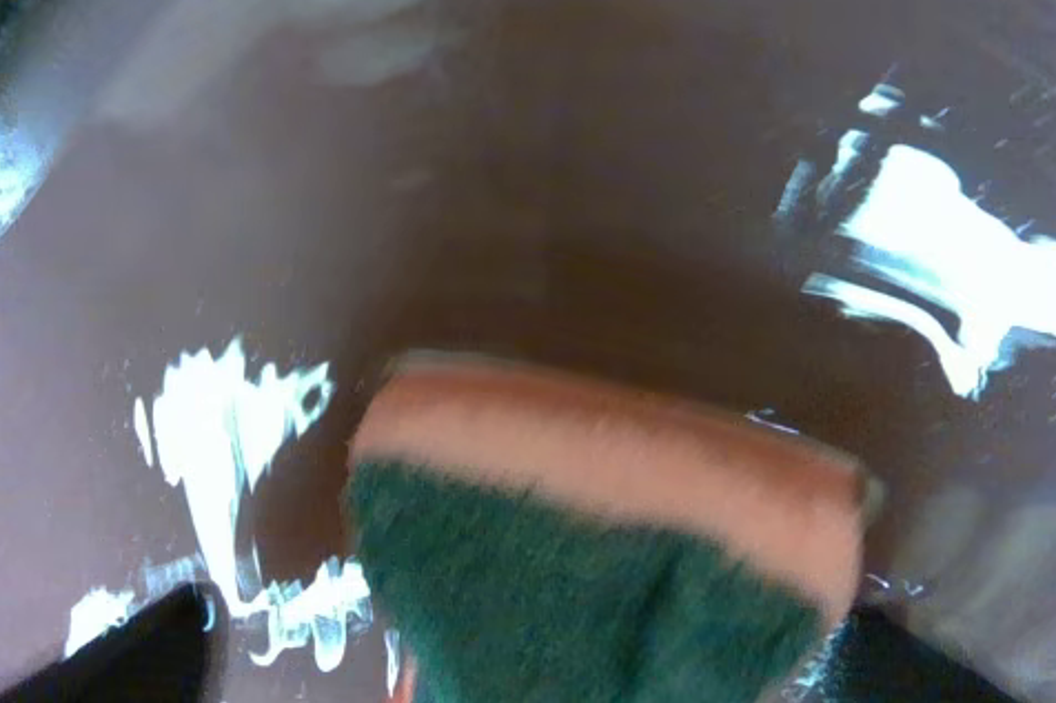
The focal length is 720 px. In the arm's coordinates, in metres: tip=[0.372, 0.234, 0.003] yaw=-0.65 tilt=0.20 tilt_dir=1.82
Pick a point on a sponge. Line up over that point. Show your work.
Sponge: pixel (611, 533)
Spot straight below the gripper: (511, 623)
Error right in the picture ≈ 0.012 m
Error up in the picture ≈ 0.023 m
Picture right, in the arm's axes = (cos(yaw), sin(yaw)) = (cos(-0.65), sin(-0.65)) = (0.796, -0.605)
Picture up, in the arm's axes = (-sin(yaw), cos(yaw)) = (0.605, 0.796)
Move = error right × picture right + error up × picture up = 0.012 × (0.796, -0.605) + 0.023 × (0.605, 0.796) = (0.023, 0.011) m
Target = tip + move = (0.372, 0.234) + (0.023, 0.011) = (0.395, 0.245) m
Length of the move = √(0.023² + 0.011²) = 0.025 m
Lined up before moving (within 0.02 m)? 0.025 ≥ 0.02, so no
